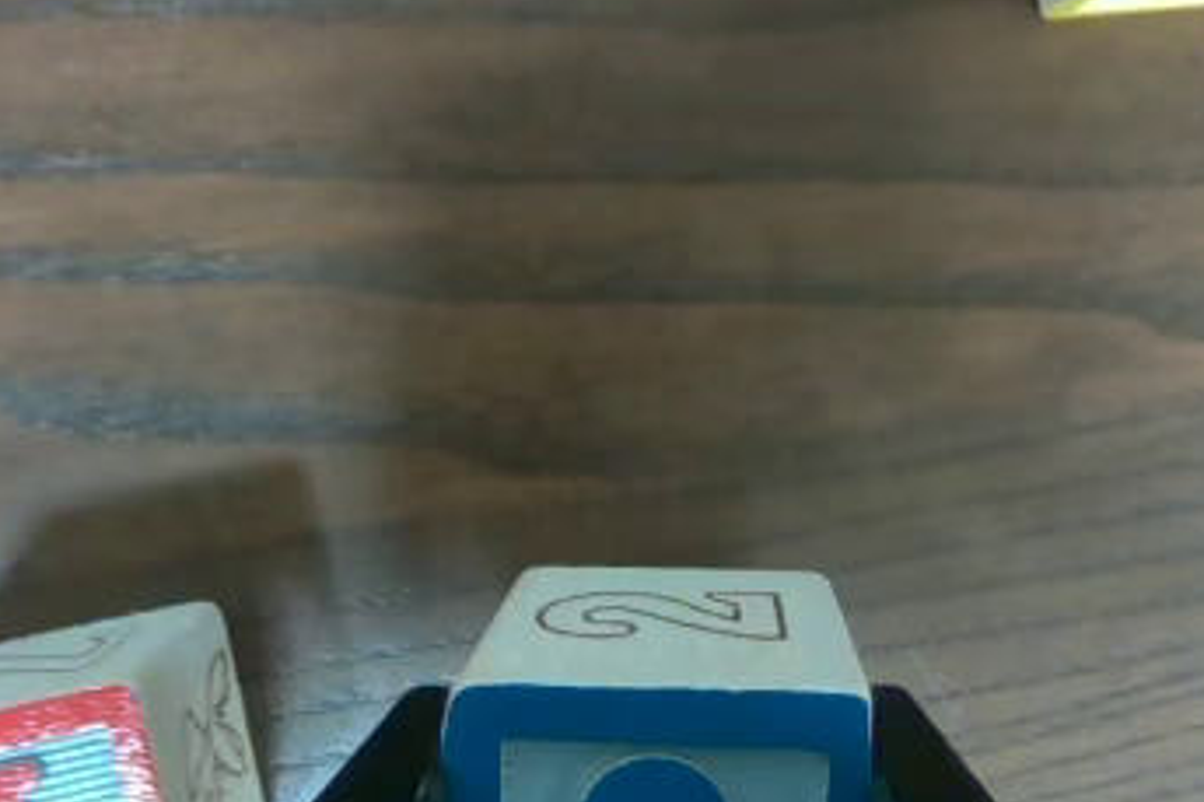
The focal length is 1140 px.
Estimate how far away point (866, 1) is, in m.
0.14
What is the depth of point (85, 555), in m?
0.13
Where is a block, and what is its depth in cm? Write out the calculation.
Pixel: (659, 712)
Endpoints: (446, 773), (869, 773)
Size in the image = 869 − 446 = 423 px
Physical size ≈ 2.9 cm
Depth = focal length × physical size / size in the image = 1140 × 2.9 / 423 = 7.8 cm
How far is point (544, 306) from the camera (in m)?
0.13
